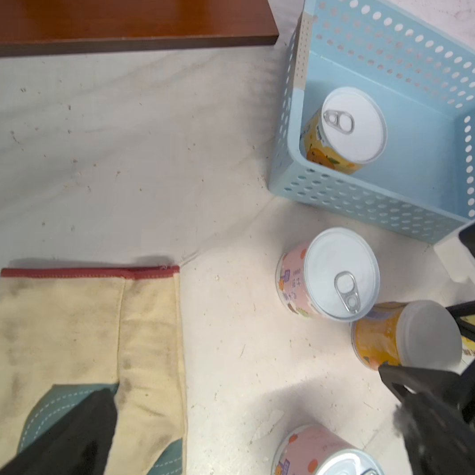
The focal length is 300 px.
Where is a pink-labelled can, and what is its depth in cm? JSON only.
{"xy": [324, 473], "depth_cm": 21.6}
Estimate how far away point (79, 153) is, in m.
0.264
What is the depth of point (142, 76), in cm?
29.9
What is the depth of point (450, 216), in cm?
29.2
